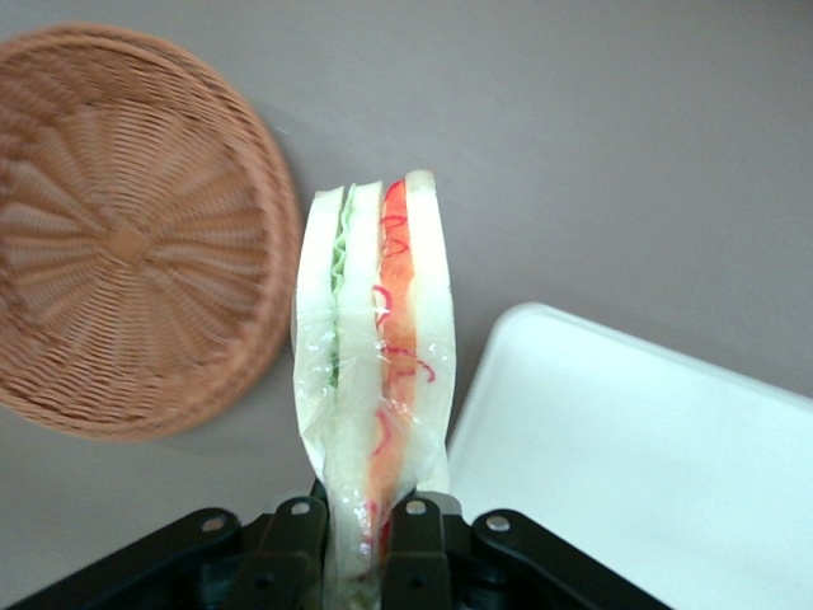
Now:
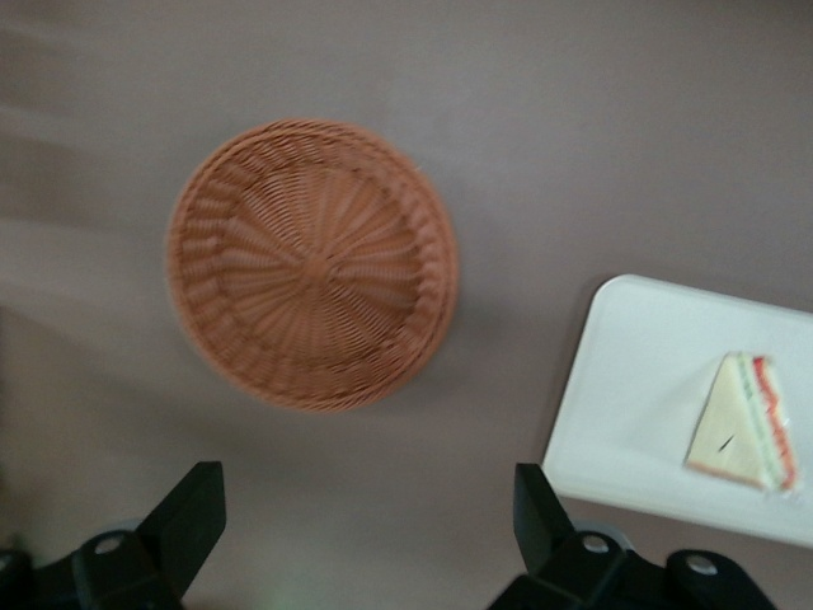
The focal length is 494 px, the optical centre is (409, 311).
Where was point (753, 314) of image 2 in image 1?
[702, 378]
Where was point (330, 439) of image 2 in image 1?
[132, 479]
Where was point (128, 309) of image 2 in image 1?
out of view
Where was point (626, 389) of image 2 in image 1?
[530, 459]
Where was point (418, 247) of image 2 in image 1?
[265, 230]
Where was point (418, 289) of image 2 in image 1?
[259, 288]
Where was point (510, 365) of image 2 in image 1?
hidden
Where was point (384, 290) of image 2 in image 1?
[215, 283]
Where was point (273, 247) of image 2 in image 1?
[75, 206]
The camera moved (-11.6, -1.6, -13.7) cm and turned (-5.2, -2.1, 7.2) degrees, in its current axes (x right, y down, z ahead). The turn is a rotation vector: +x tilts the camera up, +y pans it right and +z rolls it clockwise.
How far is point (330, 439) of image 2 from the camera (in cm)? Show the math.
In image 1: (132, 479)
Lens distortion: small
With the camera's turn undone = (132, 479) rotated by (5.2, 2.1, -7.2) degrees = (182, 458)
Parallax in x = 182 - 330 = -148 px
Pixels from centre = 182 - 409 = -227 px
Depth = (focal length × move right - pixels from centre × move ahead) / parallax = (494 × (-11.6) - (-227) × (-13.7)) / (-148) = (-5730.4 - 3109.9) / (-148) = -8840.3 / (-148) = 59.7 cm
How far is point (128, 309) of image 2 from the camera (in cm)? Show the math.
In image 1: out of view, so can't triangulate
Estimated depth ≈ 56.3 cm
